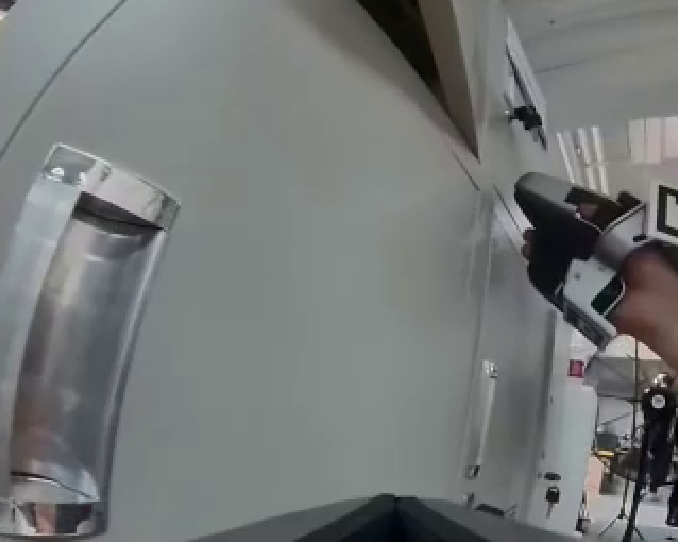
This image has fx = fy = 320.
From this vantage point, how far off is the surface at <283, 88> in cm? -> 14.0
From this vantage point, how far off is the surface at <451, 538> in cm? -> 6.2
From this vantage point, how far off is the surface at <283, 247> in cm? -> 13.2
